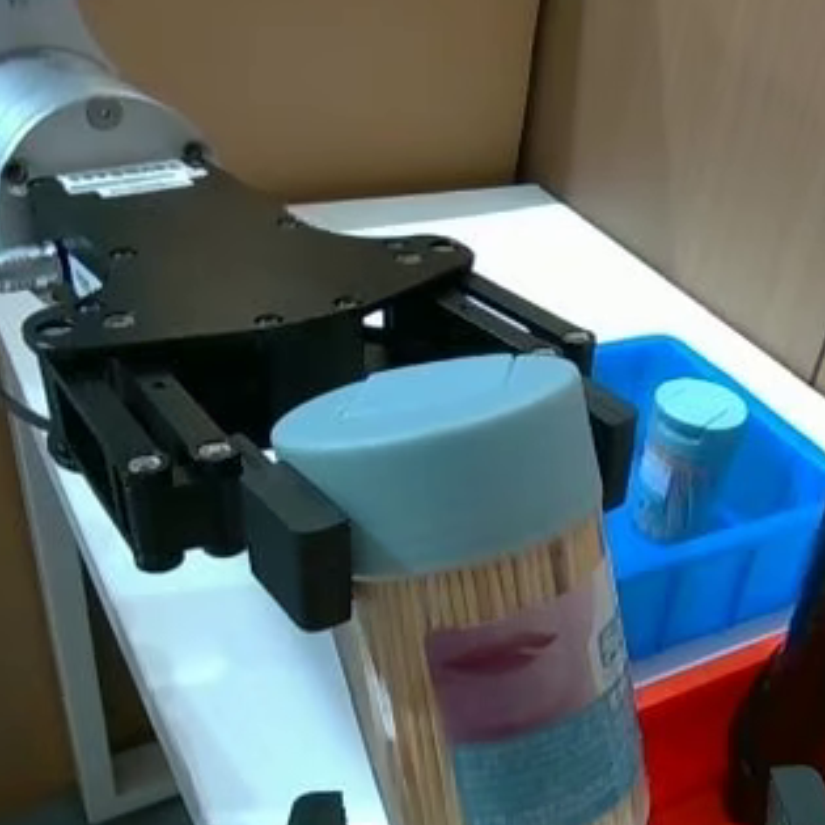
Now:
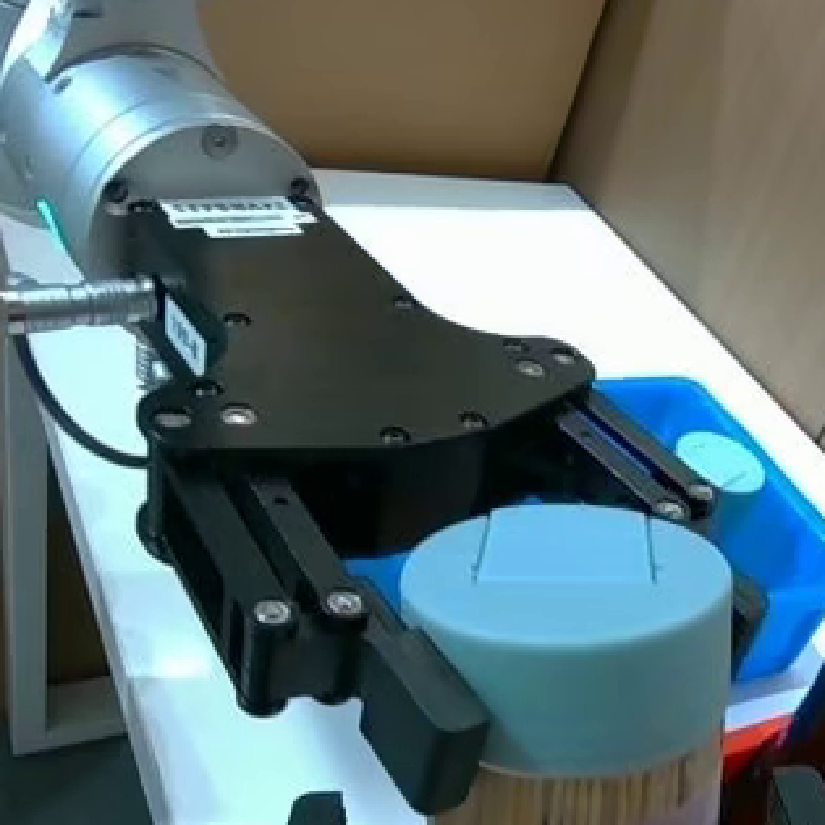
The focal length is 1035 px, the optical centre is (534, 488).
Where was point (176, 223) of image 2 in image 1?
[71, 190]
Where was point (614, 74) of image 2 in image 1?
[560, 66]
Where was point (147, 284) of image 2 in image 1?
[50, 248]
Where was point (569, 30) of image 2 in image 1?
[510, 31]
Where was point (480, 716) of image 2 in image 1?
[338, 518]
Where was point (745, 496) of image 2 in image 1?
[728, 432]
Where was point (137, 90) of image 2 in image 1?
[27, 83]
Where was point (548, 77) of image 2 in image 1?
[498, 80]
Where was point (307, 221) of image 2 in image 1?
[199, 175]
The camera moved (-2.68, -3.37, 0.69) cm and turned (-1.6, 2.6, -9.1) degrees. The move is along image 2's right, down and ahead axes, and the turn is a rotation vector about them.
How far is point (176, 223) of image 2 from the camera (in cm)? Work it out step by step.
Same point in image 1: (71, 190)
Lens distortion: small
Corrected for the turn = (71, 190) rotated by (1.6, -2.6, 9.1) degrees = (66, 76)
Disparity in y = 76 − 223 = -147 px
Pixels from centre = 76 − 488 = -412 px
Depth = (focal length × move down − pixels from centre × move ahead) ÷ disparity = (1035 × (-3.37) − (-412) × 0.69) ÷ (-147) = (-3487.95 − (-284.28)) ÷ (-147) = -3203.67 ÷ (-147) = 21.8 cm
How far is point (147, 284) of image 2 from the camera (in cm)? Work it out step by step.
Same point in image 1: (50, 248)
Lens distortion: small
Corrected for the turn = (50, 248) rotated by (1.6, -2.6, 9.1) degrees = (36, 132)
Disparity in y = 132 − 284 = -152 px
Pixels from centre = 132 − 488 = -356 px
Depth = (focal length × move down − pixels from centre × move ahead) ÷ disparity = (1035 × (-3.37) − (-356) × 0.69) ÷ (-152) = (-3487.95 − (-245.64)) ÷ (-152) = -3242.31 ÷ (-152) = 21.3 cm
